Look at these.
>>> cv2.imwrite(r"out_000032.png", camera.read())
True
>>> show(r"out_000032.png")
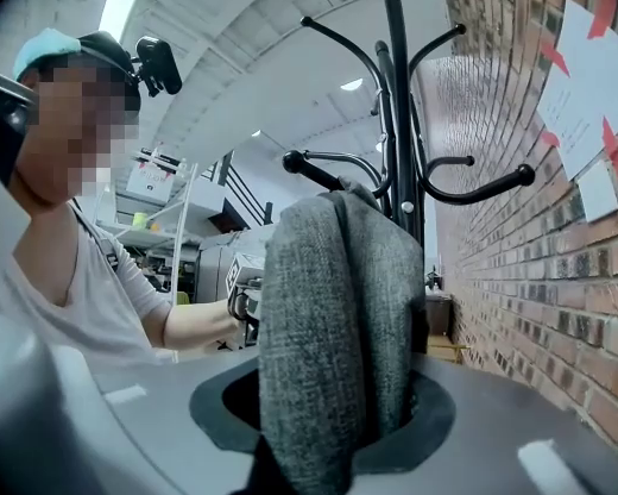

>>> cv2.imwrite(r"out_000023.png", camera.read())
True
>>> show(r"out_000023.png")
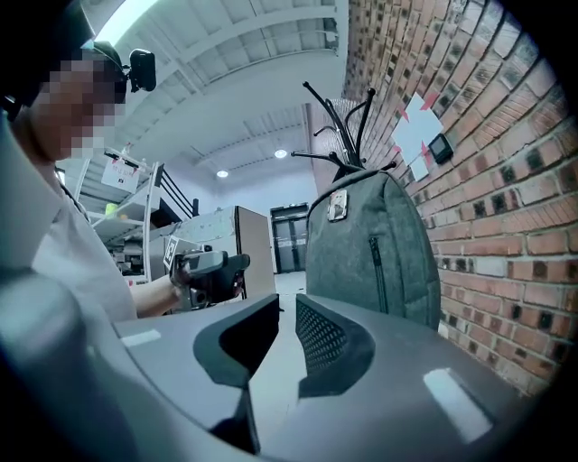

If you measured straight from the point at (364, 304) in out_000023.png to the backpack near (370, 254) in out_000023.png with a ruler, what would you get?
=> That's roughly 8.8cm.
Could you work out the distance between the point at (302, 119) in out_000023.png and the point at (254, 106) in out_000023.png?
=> Close to 394.6cm.
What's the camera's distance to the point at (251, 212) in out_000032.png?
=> The camera is 452.7cm from the point at (251, 212) in out_000032.png.
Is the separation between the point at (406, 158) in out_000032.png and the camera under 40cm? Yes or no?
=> Yes
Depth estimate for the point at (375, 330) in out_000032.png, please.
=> Estimated at 6.8cm.
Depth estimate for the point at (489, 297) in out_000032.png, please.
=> Roughly 63.5cm.
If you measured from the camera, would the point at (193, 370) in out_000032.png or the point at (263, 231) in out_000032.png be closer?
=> The point at (193, 370) in out_000032.png.
